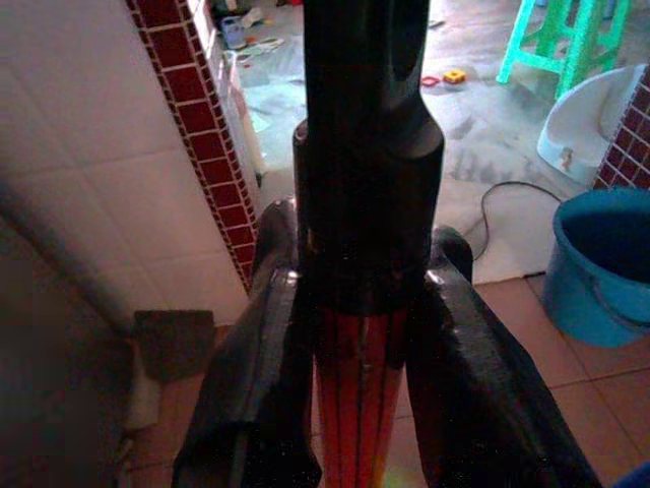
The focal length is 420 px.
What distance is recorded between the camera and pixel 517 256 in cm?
100.5

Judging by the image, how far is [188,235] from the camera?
0.781 m

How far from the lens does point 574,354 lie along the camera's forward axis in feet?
2.786

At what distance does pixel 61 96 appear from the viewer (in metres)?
0.568

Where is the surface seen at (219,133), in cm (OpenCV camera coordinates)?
(-16.1, -16.5, 62.5)

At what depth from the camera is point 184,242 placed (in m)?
0.793

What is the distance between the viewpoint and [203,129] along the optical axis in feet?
2.024

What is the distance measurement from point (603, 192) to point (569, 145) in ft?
1.293

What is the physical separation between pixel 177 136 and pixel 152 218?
183 millimetres

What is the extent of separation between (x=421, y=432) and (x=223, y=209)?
2.262 ft

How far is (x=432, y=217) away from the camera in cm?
6.7

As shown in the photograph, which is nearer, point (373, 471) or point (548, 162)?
point (373, 471)

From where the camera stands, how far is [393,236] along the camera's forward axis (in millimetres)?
64

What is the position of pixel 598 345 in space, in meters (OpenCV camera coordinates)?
(0.562, 0.210, 0.849)

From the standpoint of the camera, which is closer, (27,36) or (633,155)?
(27,36)

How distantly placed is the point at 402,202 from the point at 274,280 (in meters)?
0.029

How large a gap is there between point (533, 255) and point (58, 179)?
1.001 metres

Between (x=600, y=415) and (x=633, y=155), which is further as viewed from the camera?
(x=633, y=155)

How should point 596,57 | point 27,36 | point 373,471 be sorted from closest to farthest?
point 373,471
point 27,36
point 596,57

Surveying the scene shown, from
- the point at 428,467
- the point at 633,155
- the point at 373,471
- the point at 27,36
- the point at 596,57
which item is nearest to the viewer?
the point at 428,467

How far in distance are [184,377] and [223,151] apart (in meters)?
0.527

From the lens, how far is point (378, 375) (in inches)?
3.46

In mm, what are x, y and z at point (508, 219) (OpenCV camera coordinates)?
(480, -64, 1089)
